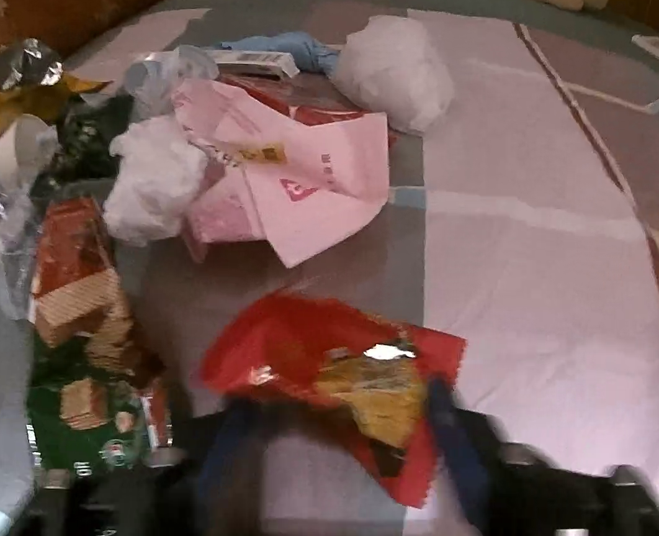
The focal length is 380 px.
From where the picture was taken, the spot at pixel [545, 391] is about 12.9 cm away.
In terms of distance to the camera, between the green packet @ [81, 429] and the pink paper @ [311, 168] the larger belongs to the pink paper.
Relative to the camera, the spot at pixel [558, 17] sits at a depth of 53.8 cm.
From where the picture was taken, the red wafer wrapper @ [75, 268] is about 9.4 cm away.
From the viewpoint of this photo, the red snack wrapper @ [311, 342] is 11.0 cm away.
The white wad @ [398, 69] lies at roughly 19.4 cm from the camera.
